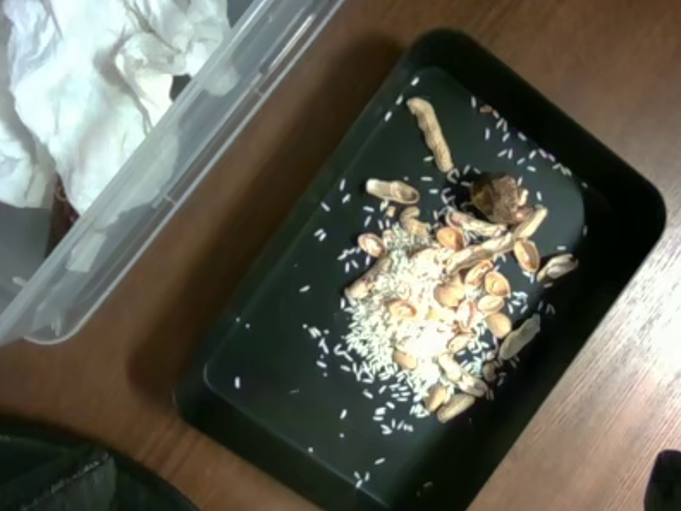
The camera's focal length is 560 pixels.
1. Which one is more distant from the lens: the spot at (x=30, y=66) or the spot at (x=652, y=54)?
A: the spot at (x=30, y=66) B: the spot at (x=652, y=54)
B
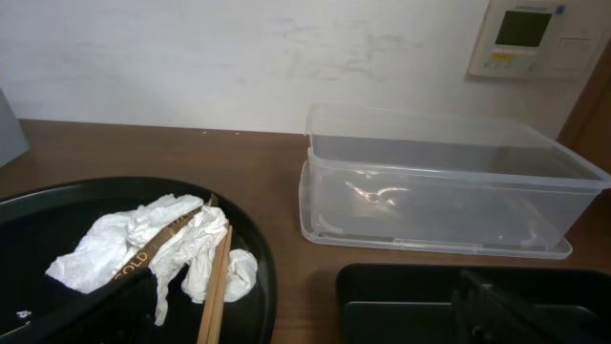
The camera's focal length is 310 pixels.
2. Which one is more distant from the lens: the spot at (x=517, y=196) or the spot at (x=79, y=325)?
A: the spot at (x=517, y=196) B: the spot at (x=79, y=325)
A
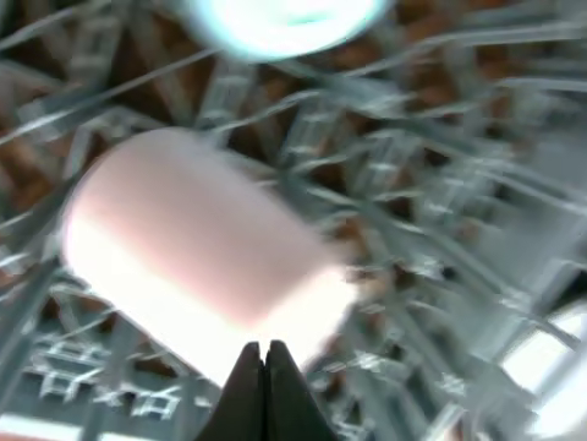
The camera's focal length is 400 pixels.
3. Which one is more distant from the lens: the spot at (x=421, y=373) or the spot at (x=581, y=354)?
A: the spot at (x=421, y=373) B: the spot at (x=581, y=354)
A
